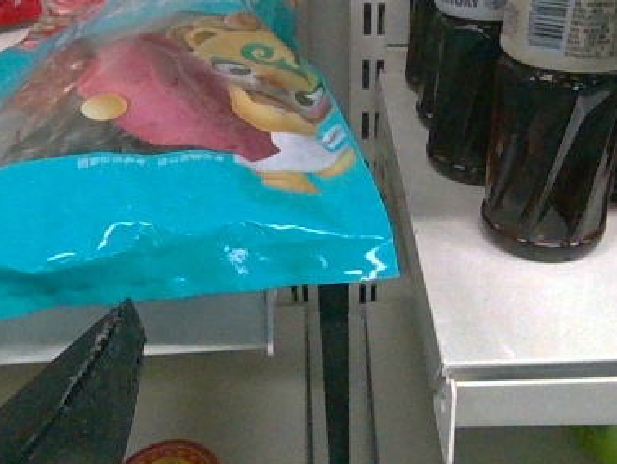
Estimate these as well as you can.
How far off is the colourful packet at pixel (x=155, y=149) from the hand's fingertips?
around 16.5 cm

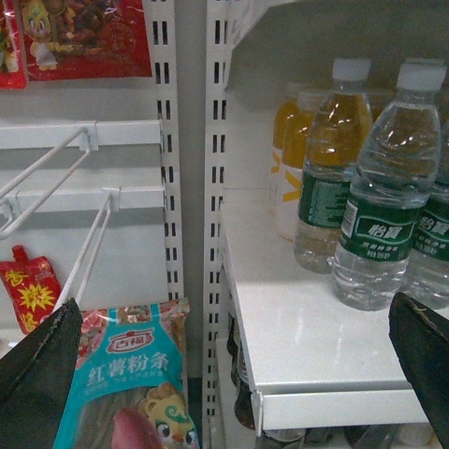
How far off is the colourful packet at pixel (x=75, y=37) from the hand's fingertips?
around 42.1 cm

